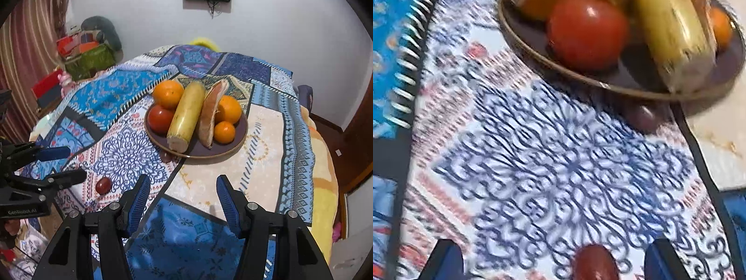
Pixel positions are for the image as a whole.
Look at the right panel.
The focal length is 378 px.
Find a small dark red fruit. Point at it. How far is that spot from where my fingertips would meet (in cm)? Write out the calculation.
Where the fingertips would meet: at (555, 248), depth ≈ 13.1 cm
Small dark red fruit: at (595, 276), depth ≈ 15.3 cm
Forward = object depth − fingertip depth = 15.3 − 13.1 = 2.2 cm
Right of the fingertips ≈ 1.7 cm
Down from the fingertips ≈ 1.8 cm
Straight-line distance = √(forward² + right² + down²) = √(2.2² + 1.7² + 1.8²) = 3.3 cm
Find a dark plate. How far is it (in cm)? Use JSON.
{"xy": [640, 77], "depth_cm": 24.0}
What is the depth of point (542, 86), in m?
0.228
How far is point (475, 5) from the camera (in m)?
0.260
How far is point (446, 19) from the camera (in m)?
0.253
